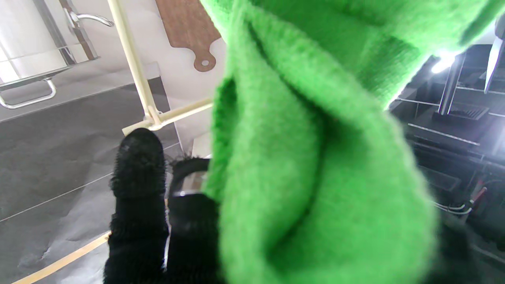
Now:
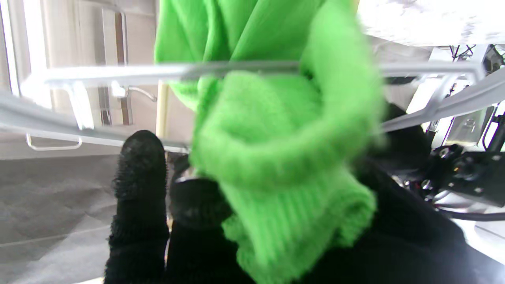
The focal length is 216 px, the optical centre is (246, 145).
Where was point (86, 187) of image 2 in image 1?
[81, 136]
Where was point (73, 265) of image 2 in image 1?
[102, 212]
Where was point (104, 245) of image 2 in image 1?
hidden
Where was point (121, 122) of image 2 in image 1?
[85, 58]
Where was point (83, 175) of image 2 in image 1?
[72, 124]
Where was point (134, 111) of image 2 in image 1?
[94, 43]
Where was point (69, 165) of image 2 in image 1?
[53, 116]
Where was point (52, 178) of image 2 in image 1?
[43, 134]
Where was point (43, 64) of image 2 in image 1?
out of view
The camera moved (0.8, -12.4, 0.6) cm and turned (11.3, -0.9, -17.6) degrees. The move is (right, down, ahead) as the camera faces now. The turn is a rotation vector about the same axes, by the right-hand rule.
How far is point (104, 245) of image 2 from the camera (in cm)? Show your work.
Same point in image 1: hidden, so can't triangulate
Estimated depth ≈ 49.5 cm
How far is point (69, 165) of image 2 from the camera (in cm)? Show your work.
Same point in image 1: (53, 116)
Lens distortion: small
Without the rotation = (53, 116) rotated by (-11.3, 0.9, 17.6) degrees = (76, 104)
Disparity in y = 104 - 165 = -61 px
Pixels from centre = 104 - 145 = -41 px
Depth = (focal length · move down - pixels from centre · move ahead) / disparity = (216 · (-12.4) - (-41) · 0.6) / (-61) = (-2678.4 - (-24.6)) / (-61) = -2653.8 / (-61) = 43.5 cm
